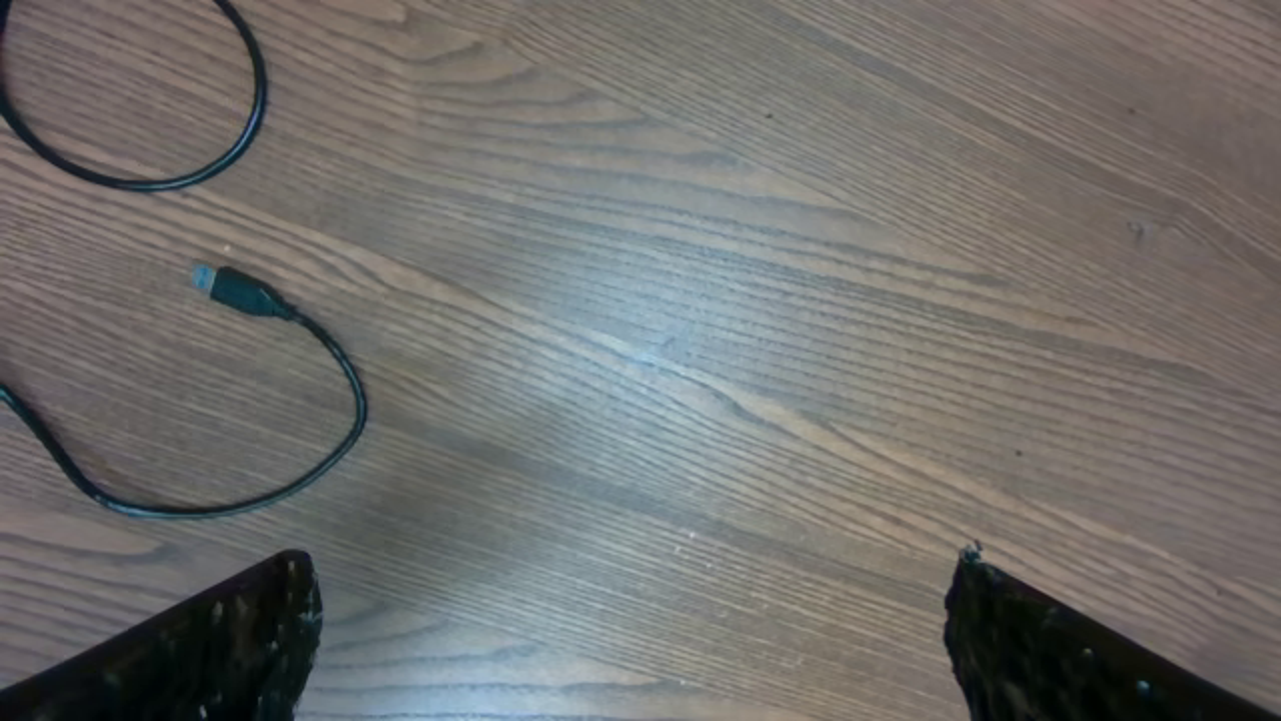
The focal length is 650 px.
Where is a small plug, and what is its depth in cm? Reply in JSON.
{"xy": [233, 289], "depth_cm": 29.7}
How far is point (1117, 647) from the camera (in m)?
0.067
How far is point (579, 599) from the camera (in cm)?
34.1
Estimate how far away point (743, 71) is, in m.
0.363
